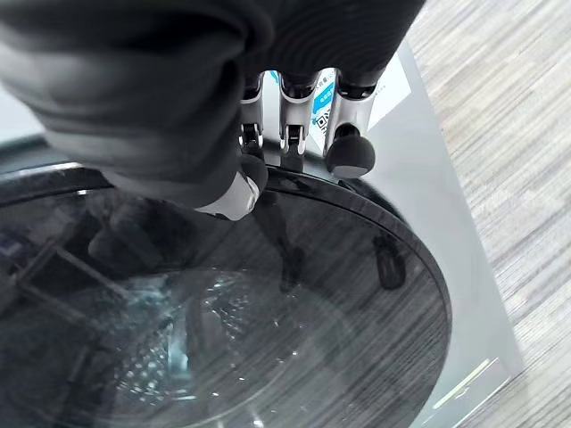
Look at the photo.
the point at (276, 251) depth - 173 millimeters
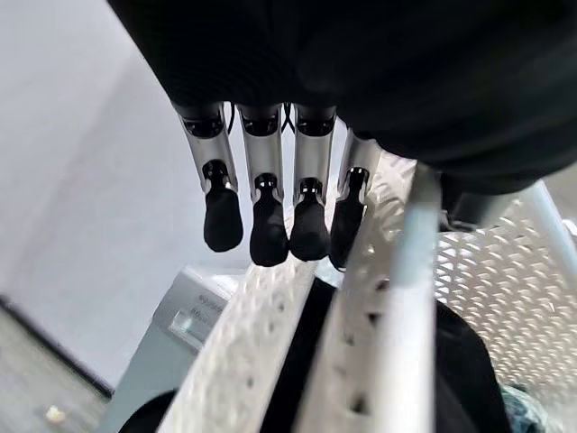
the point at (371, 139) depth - 93 millimeters
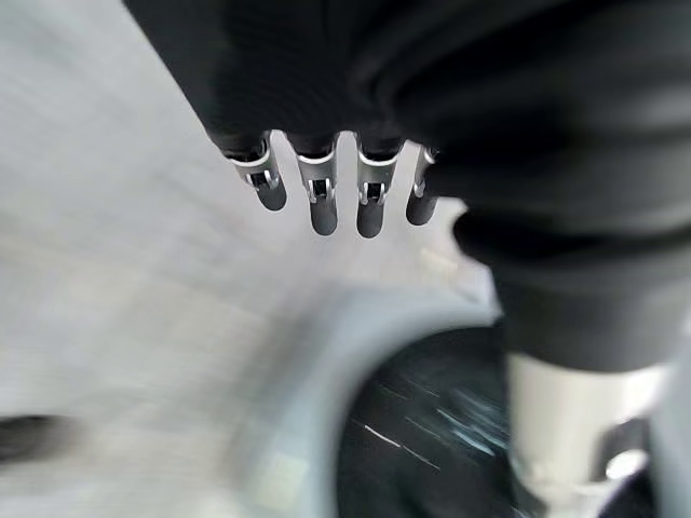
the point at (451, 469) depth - 491 millimeters
